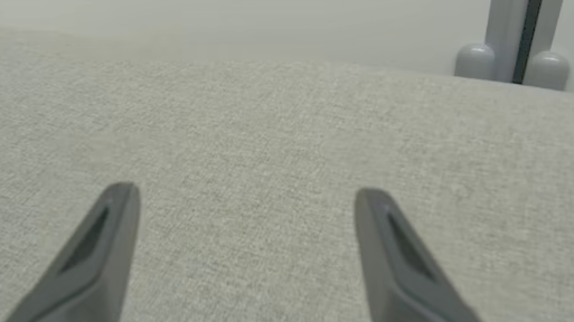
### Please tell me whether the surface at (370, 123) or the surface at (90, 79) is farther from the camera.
the surface at (90, 79)

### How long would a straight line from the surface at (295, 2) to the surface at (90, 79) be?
34.9 cm

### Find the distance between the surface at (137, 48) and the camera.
41.0 cm

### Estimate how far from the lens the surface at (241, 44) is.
71.8 cm

